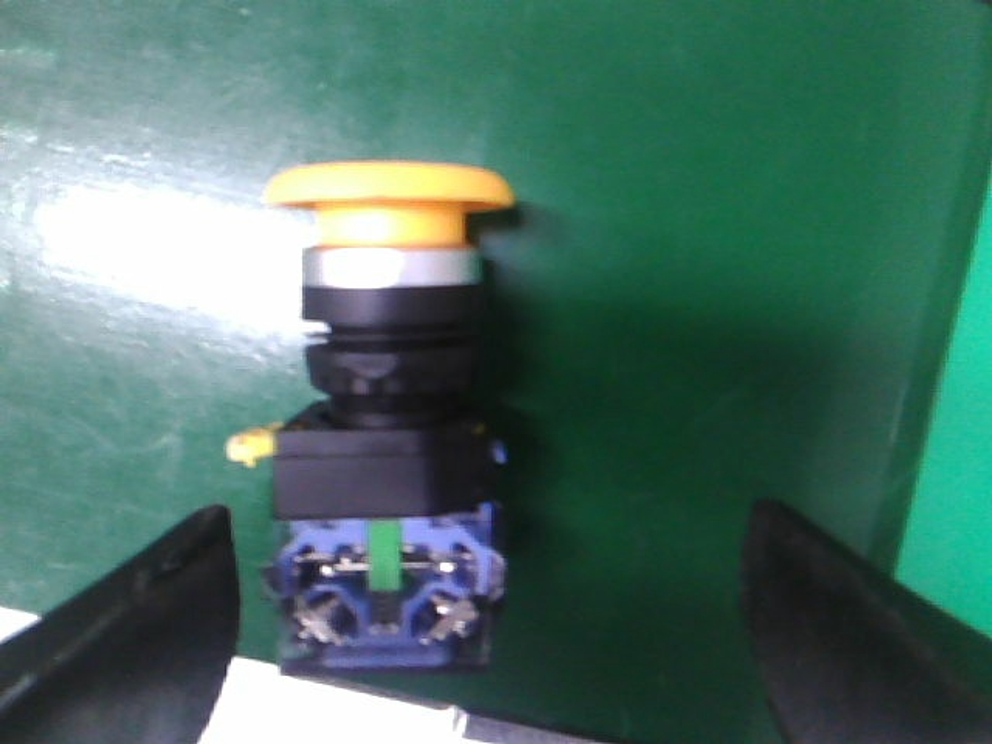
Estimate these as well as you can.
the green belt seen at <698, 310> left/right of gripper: right
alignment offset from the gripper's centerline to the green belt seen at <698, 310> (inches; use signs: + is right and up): [1.4, 1.1]
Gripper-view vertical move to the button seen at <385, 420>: up
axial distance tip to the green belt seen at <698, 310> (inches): 1.6
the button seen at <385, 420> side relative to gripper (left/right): left
